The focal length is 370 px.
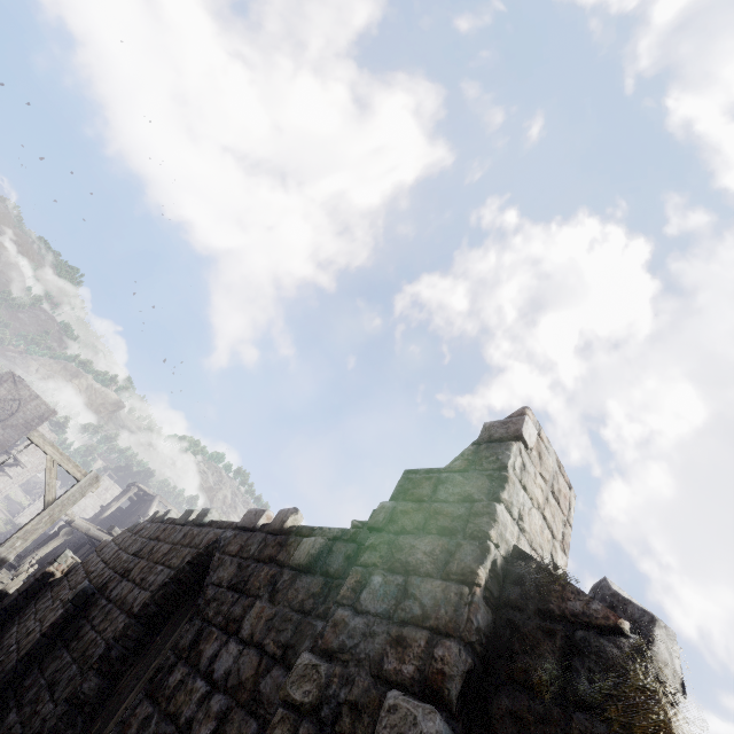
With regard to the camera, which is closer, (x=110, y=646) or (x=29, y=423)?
(x=110, y=646)

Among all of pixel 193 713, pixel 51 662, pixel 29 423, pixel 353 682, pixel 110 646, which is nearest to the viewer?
pixel 353 682

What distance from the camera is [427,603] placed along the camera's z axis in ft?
8.80

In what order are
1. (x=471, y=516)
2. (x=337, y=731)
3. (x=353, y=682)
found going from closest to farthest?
(x=337, y=731) < (x=353, y=682) < (x=471, y=516)

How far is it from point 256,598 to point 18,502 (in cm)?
8499

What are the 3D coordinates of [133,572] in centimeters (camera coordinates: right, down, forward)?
(-478, 421, 751)

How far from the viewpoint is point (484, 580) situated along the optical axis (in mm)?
2648

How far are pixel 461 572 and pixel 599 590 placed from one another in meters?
0.95

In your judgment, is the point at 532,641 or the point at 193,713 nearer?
the point at 532,641

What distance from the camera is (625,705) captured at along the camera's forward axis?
186 centimetres

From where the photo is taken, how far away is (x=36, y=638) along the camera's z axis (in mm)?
7051

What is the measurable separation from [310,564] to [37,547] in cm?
2405

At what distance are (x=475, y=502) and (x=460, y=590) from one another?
76cm

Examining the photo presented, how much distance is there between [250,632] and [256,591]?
0.55 m

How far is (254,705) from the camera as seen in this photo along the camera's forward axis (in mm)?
3244

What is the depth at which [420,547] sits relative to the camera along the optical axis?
10.3 ft

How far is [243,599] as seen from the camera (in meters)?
4.58

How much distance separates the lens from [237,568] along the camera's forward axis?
5.21 metres

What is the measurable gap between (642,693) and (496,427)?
224cm

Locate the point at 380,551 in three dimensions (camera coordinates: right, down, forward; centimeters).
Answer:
(12, 170, 339)

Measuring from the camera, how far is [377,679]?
8.02ft

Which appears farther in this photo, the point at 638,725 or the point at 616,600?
the point at 616,600

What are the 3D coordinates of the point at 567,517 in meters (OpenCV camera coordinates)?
(2.09, 1.58, 3.84)
